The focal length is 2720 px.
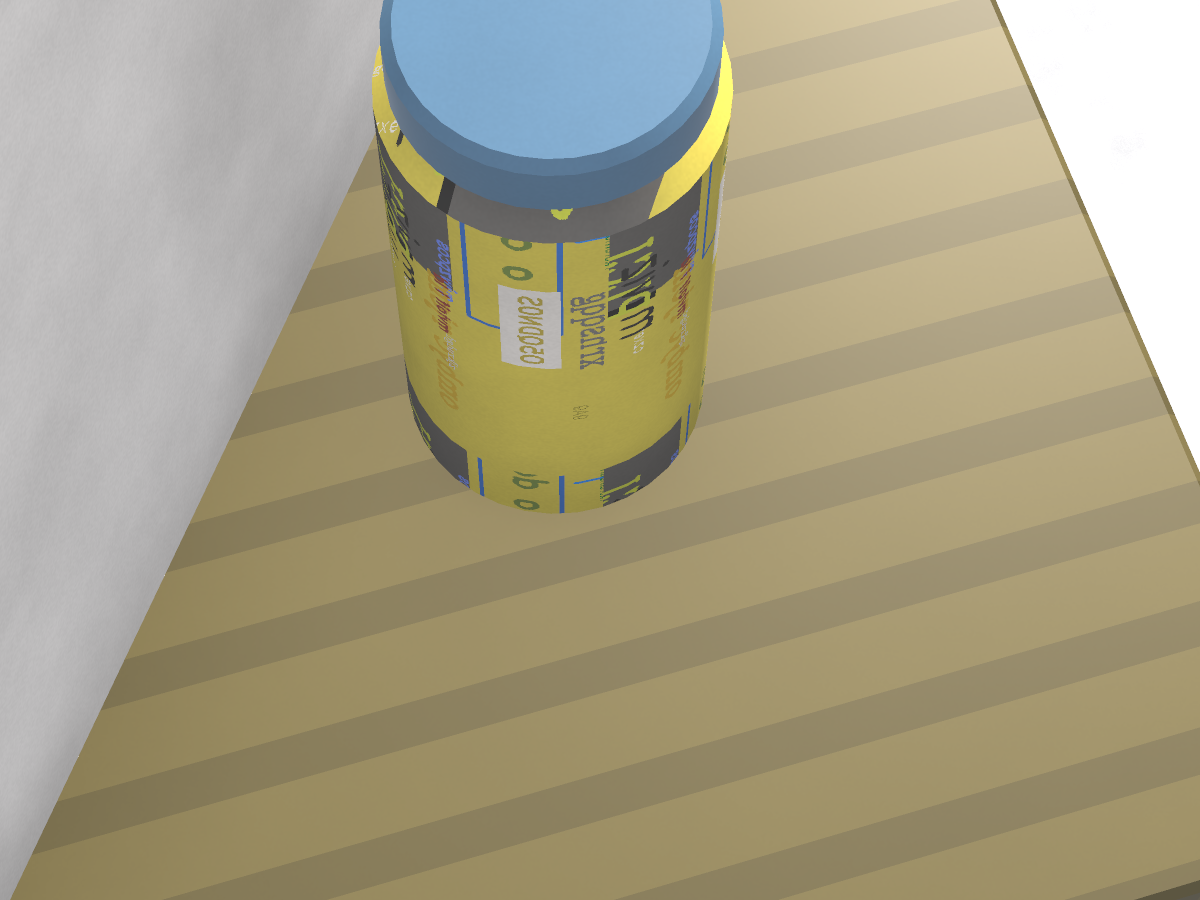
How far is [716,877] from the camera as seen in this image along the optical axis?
0.534 meters

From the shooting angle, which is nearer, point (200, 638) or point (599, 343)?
point (599, 343)

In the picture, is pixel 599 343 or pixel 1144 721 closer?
pixel 599 343

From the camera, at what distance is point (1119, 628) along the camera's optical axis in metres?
0.556

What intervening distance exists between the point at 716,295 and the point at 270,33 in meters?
0.126

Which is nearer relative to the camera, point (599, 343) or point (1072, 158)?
point (599, 343)

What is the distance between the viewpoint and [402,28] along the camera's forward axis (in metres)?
0.449

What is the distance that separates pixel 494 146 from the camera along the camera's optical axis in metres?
0.440

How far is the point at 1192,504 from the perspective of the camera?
1.863ft

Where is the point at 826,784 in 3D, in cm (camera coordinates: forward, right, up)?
(54.2, 4.5, -6.7)

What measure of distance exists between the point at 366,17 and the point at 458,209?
0.123m

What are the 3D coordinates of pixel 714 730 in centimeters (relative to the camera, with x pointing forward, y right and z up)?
(54.6, 2.3, -5.6)

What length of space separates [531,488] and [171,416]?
74mm

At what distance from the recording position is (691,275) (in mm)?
492

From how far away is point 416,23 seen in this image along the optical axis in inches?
17.69

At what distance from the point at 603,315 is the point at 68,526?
104 millimetres

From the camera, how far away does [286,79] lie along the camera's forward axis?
52.7cm
